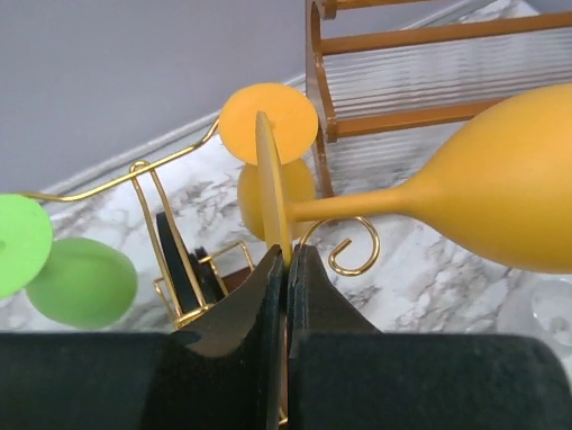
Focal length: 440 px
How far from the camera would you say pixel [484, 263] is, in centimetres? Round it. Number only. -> 57
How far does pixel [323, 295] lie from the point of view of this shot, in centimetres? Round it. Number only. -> 10
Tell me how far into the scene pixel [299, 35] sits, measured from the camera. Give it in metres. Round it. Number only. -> 0.66
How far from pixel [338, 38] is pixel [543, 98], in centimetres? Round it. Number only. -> 42
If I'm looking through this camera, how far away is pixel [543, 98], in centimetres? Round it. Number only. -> 15
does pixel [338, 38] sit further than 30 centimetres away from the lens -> Yes
